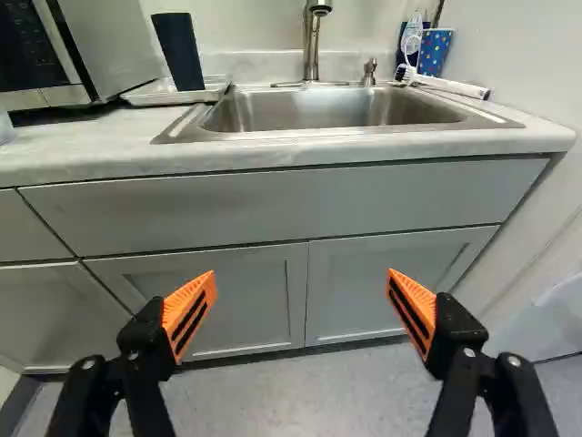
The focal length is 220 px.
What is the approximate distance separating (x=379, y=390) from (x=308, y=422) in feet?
0.95

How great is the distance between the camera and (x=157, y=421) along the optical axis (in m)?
0.08

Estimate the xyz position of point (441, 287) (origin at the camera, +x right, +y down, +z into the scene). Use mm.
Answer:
(455, 191, 695)

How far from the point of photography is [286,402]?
0.79m

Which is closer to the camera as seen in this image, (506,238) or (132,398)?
(132,398)

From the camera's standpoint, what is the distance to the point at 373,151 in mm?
353

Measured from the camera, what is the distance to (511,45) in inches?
21.15

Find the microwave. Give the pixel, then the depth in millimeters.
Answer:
[119,45], 508 millimeters

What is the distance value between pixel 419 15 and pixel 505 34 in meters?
0.31

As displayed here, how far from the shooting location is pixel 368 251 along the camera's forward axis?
0.53m

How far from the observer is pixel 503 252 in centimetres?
57.3

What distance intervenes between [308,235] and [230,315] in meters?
0.39

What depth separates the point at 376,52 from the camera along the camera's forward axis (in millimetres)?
761

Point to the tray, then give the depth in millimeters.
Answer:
[151, 97], 509 millimeters

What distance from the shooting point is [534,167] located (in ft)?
1.34

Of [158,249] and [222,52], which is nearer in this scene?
[158,249]

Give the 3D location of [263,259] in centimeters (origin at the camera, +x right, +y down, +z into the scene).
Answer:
(-8.3, 7.1, 49.4)

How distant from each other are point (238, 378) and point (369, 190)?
87.1 centimetres

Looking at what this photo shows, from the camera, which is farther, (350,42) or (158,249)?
(350,42)
